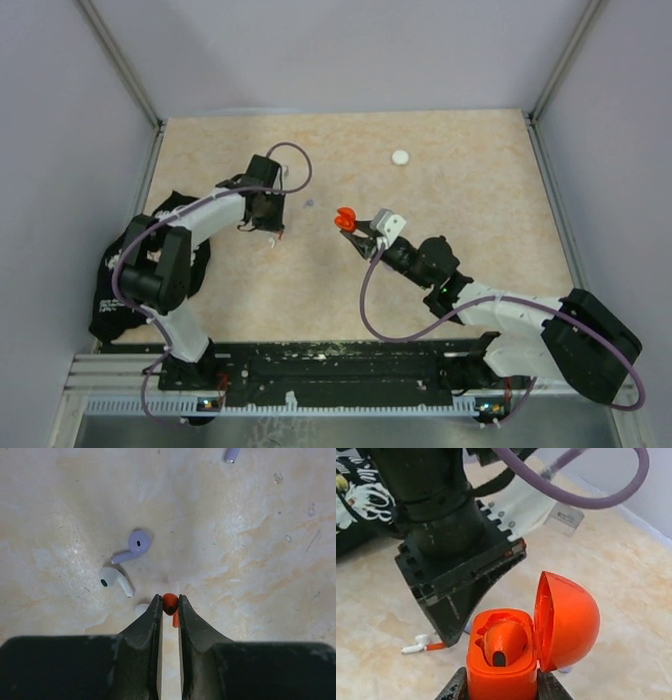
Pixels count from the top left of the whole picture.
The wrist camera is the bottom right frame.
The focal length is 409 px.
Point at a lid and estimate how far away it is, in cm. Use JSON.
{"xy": [568, 619], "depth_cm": 11.4}
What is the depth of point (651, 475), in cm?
67.5
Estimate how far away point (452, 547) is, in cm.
30.8
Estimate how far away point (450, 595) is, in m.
0.345
